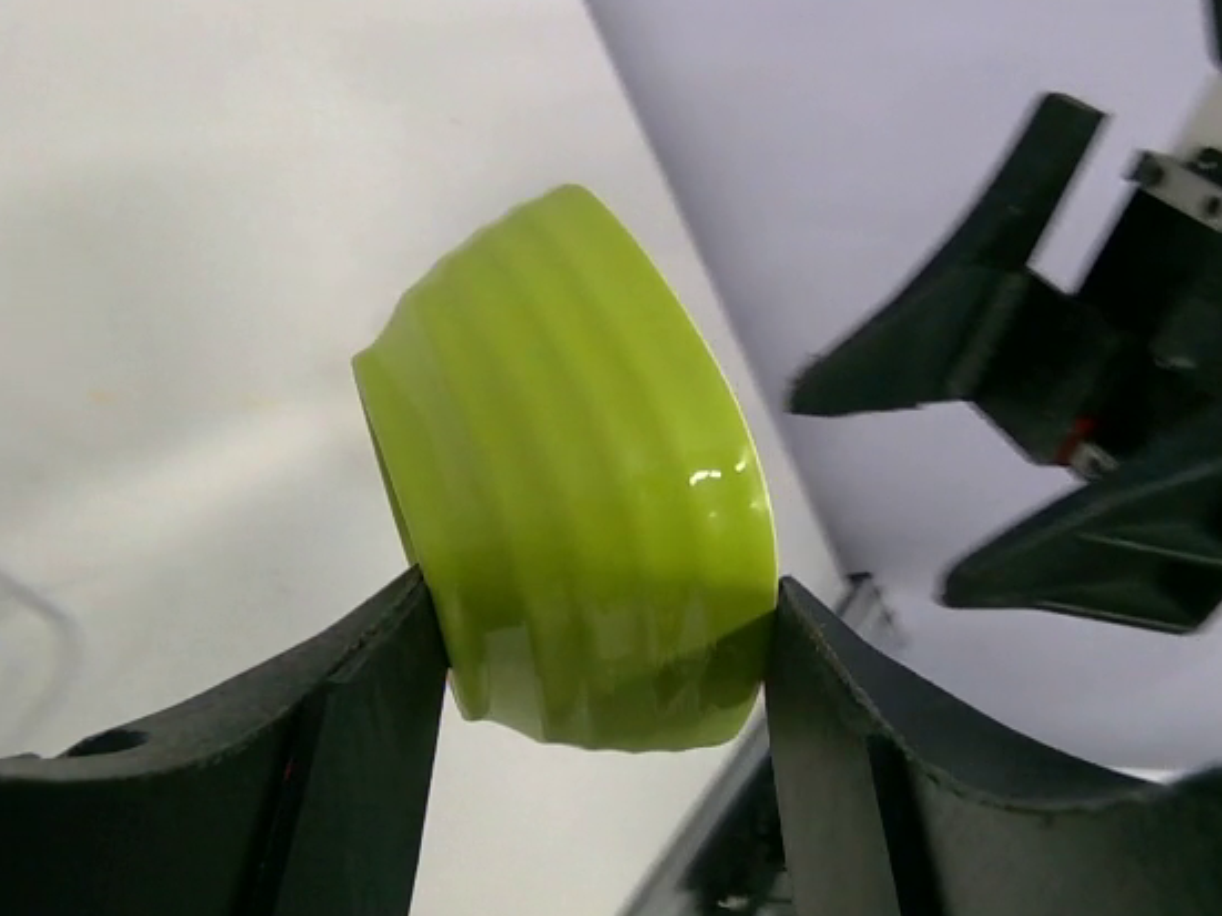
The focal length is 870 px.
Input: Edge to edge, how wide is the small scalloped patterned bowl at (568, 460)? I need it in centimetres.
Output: ~5.4 centimetres
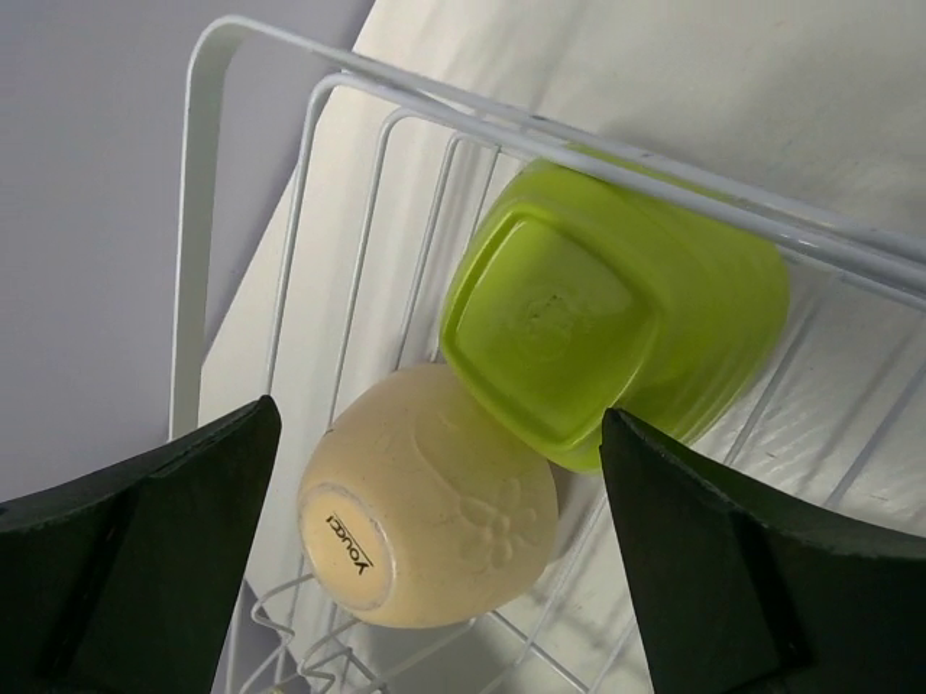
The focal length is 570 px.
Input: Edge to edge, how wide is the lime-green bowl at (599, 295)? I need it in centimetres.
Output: ~9.0 centimetres
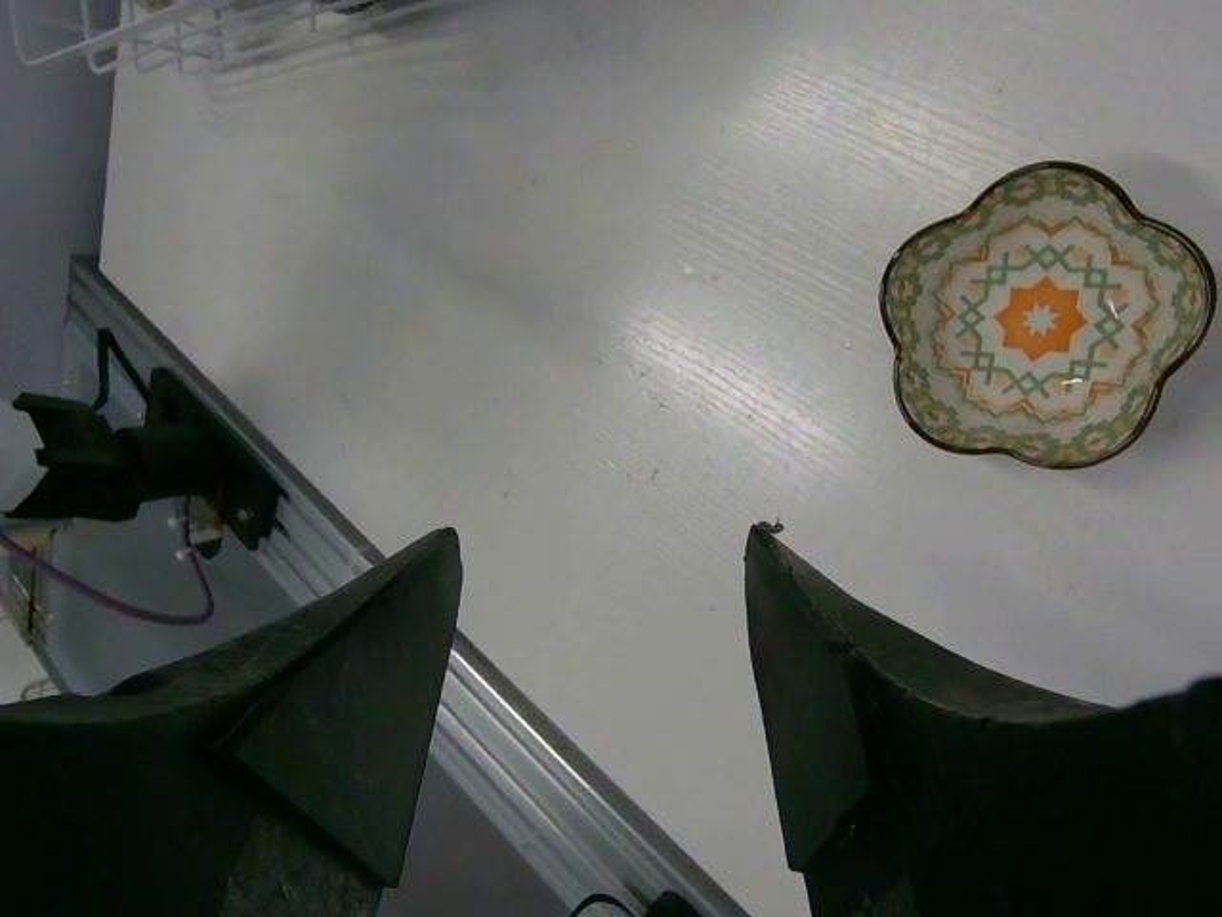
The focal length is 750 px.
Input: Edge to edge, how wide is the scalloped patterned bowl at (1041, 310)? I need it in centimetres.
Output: ~9.5 centimetres
